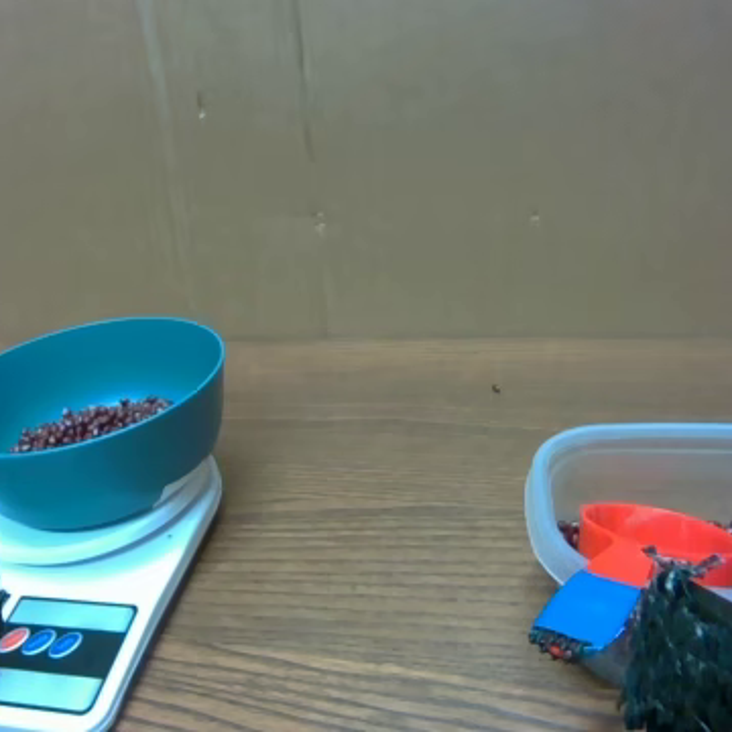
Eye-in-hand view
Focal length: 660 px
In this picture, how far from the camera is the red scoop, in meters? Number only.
0.281

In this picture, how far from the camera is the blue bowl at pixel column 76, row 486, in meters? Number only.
0.323

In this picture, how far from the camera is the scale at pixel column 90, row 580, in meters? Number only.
0.340

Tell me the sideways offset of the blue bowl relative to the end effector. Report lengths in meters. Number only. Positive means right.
-0.122

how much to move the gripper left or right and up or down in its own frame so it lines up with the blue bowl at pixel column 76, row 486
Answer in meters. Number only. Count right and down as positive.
[-0.122, 0.119]

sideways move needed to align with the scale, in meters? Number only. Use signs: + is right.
-0.121

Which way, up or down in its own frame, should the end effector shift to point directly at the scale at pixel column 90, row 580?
down

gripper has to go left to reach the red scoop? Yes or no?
no

